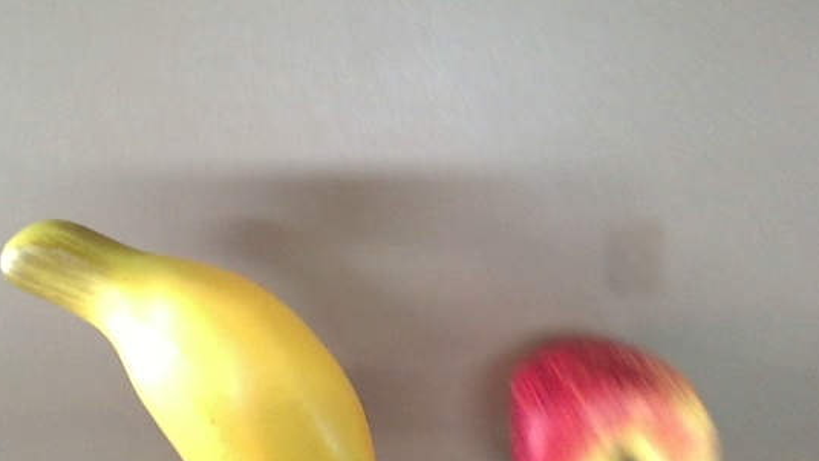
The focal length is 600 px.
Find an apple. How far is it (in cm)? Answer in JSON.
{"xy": [613, 435], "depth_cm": 19.3}
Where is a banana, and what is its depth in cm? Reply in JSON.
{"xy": [253, 402], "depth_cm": 11.4}
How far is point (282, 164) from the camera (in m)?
0.234
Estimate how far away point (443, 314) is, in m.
0.245
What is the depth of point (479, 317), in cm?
24.5
